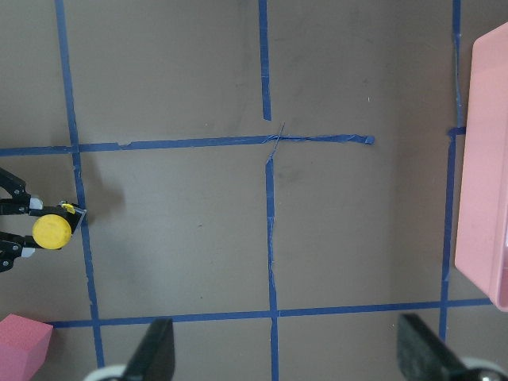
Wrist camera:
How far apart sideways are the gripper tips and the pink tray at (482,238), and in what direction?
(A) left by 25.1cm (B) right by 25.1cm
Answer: B
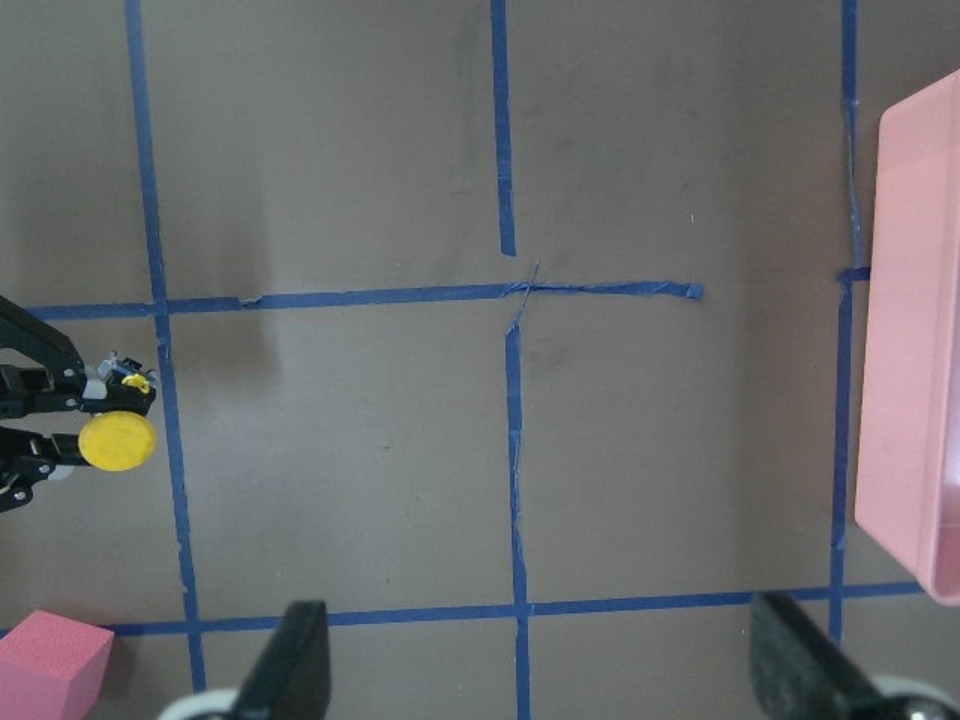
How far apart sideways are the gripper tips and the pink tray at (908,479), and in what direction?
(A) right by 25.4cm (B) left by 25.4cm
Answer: A
